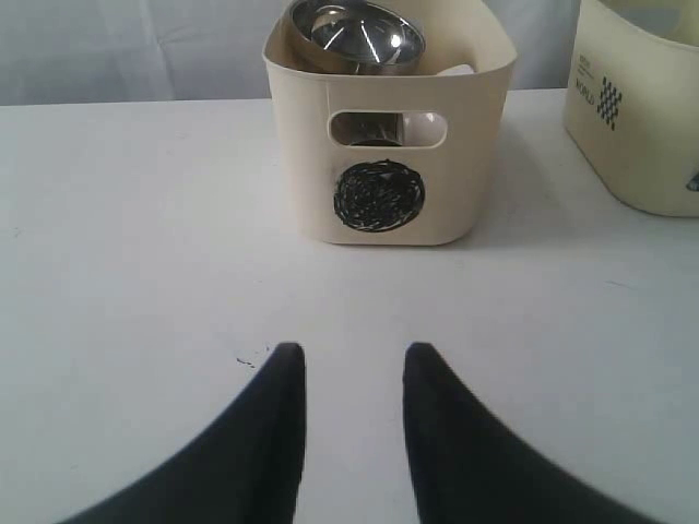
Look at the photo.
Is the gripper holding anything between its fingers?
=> No, it's empty.
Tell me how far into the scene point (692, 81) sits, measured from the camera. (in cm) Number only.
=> 37.9
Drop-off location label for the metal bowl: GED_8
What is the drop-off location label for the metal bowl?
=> GED_8
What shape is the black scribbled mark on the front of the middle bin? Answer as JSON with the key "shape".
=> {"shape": "circle"}
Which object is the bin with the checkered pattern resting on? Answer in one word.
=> Table
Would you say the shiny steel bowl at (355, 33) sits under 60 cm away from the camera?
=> yep
